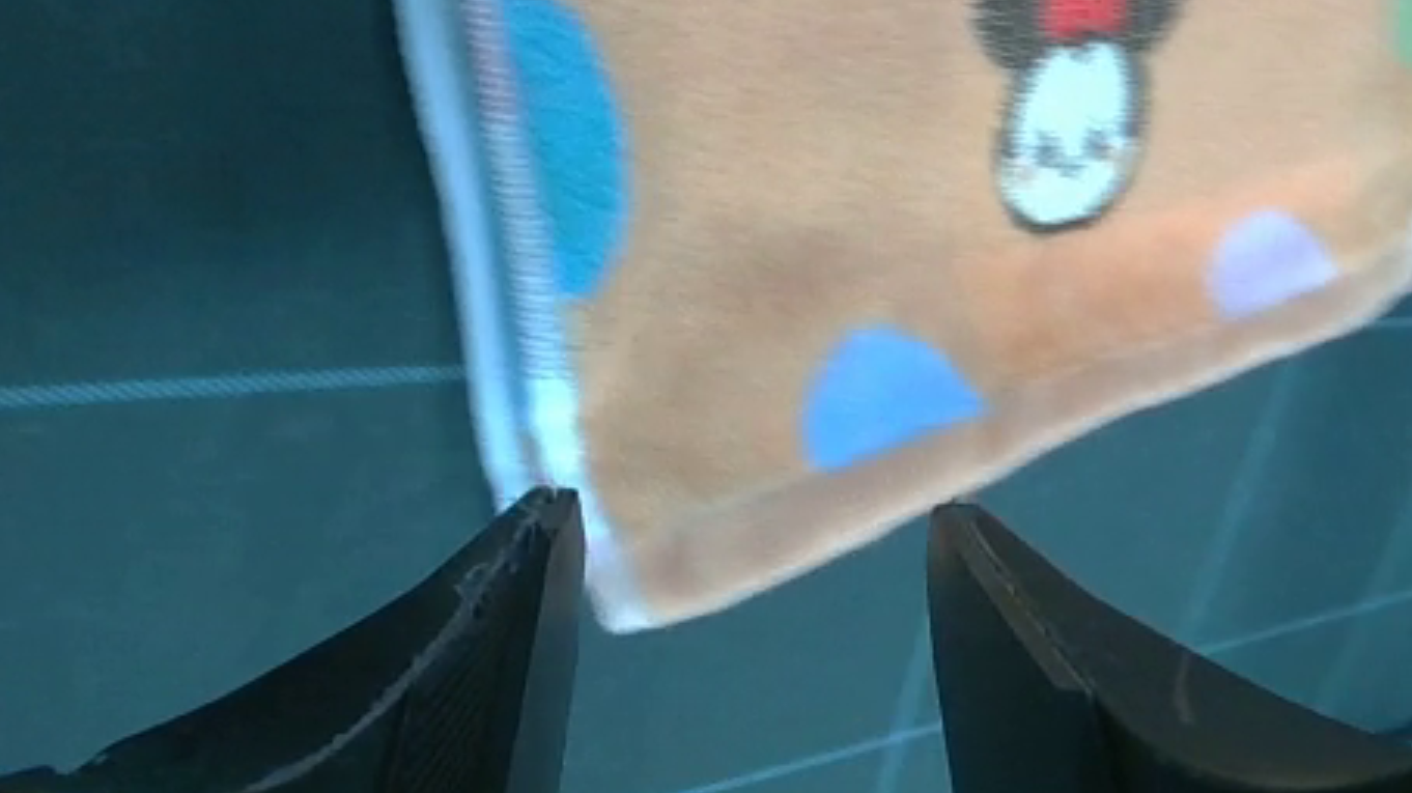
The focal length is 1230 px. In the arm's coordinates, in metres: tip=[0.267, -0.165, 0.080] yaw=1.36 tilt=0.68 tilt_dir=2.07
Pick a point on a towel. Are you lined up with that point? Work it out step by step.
Towel: at (934, 23)
Where the gripper would land if lowered vertically: (566, 352)
Gap right in the picture ≈ 0.071 m
Gap up in the picture ≈ 0.044 m
Picture right, in the arm's axes = (cos(yaw), sin(yaw)) = (cos(1.36), sin(1.36)) = (0.209, 0.978)
Picture up, in the arm's axes = (-sin(yaw), cos(yaw)) = (-0.978, 0.209)
Move = gap right × picture right + gap up × picture up = 0.071 × (0.209, 0.978) + 0.044 × (-0.978, 0.209) = (-0.028, 0.079) m
Target = tip + move = (0.267, -0.165) + (-0.028, 0.079) = (0.239, -0.086) m
Length of the move = √((-0.028)² + 0.079²) = 0.084 m
Lined up (within 0.02 m)? 0.084 ≥ 0.02, so no
